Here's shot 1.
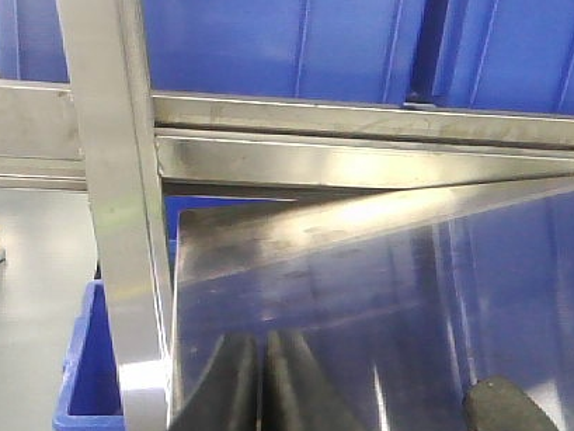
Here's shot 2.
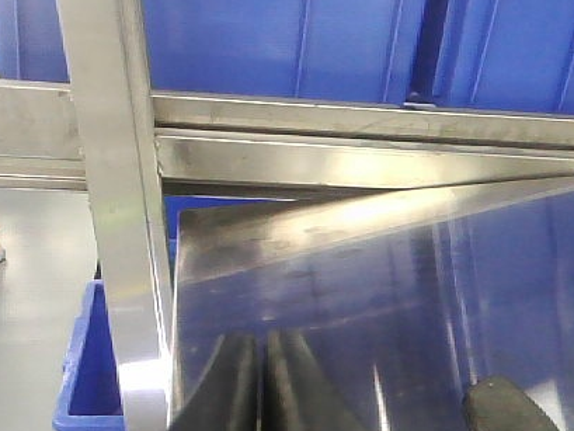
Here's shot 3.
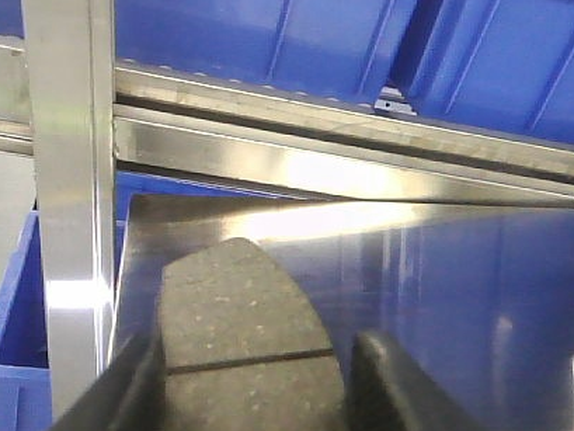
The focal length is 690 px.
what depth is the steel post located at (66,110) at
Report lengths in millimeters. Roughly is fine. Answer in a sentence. The distance between the lens and the steel post located at (66,110) is 551 millimetres.
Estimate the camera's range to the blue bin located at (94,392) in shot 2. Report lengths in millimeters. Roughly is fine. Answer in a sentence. The blue bin located at (94,392) in shot 2 sits 919 millimetres from the camera.
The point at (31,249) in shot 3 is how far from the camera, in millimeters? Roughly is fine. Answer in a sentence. The camera is separated from the point at (31,249) in shot 3 by 998 millimetres.
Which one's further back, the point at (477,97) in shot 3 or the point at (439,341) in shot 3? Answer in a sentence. Of the point at (477,97) in shot 3 and the point at (439,341) in shot 3, the more remote from the camera is the point at (477,97) in shot 3.
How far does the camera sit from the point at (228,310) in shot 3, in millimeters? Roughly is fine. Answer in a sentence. Measured from the camera, the point at (228,310) in shot 3 is 119 millimetres away.
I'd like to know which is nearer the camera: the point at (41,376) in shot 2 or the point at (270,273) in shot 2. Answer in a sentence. Of the two, the point at (41,376) in shot 2 and the point at (270,273) in shot 2, the one nearest the camera is the point at (270,273) in shot 2.
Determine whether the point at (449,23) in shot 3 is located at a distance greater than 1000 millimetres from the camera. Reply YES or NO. NO
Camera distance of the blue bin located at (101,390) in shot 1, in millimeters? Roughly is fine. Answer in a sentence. The blue bin located at (101,390) in shot 1 is at a depth of 946 millimetres.
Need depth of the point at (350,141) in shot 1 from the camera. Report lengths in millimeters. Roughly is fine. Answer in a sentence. The camera is separated from the point at (350,141) in shot 1 by 663 millimetres.
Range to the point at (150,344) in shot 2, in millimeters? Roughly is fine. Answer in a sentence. The point at (150,344) in shot 2 has a depth from the camera of 677 millimetres.
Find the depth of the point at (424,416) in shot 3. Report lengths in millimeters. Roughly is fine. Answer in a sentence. The picture puts the point at (424,416) in shot 3 at a depth of 86 millimetres.
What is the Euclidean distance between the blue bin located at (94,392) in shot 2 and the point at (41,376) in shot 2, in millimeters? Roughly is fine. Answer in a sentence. The distance of the blue bin located at (94,392) in shot 2 from the point at (41,376) in shot 2 is about 930 millimetres.
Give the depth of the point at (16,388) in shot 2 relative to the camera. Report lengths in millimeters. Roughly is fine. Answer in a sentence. The point at (16,388) in shot 2 appears at a camera distance of 1712 millimetres.
